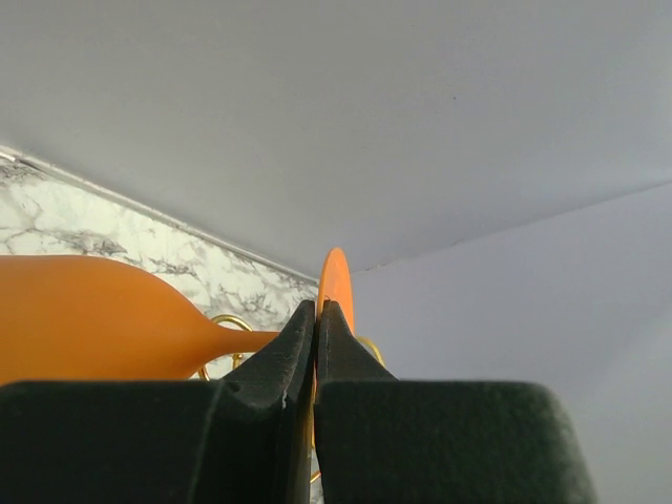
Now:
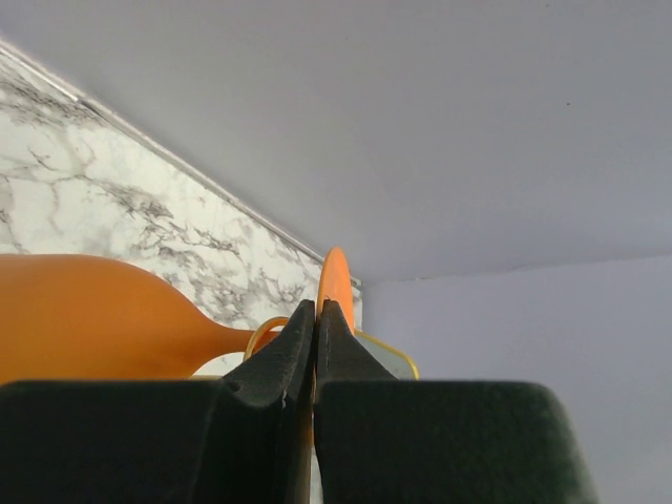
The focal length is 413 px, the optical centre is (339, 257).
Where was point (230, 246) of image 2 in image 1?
[186, 269]
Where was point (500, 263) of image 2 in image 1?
[442, 240]
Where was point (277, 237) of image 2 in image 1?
[231, 253]
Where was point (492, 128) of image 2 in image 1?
[399, 126]
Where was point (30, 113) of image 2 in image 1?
out of view
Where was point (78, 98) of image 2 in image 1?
[15, 157]
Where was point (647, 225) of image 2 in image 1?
[556, 186]
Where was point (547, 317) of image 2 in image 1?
[492, 282]
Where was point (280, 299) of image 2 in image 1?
[244, 310]
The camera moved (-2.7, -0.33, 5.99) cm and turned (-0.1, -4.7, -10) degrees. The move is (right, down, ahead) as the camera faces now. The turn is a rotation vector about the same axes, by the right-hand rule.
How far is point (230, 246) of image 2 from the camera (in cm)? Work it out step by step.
Same point in image 1: (186, 269)
Lens distortion: small
Corrected for the turn = (186, 269) rotated by (0.1, 4.7, 10) degrees = (224, 245)
Shift in x = 224 - 230 = -6 px, too small to triangulate
Estimated depth ≈ 66.6 cm
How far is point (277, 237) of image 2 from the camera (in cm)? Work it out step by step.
Same point in image 1: (231, 253)
Lens distortion: small
Corrected for the turn = (231, 253) rotated by (0.1, 4.7, 10) degrees = (269, 237)
Shift in x = 269 - 277 = -8 px, too small to triangulate
Estimated depth ≈ 79.3 cm
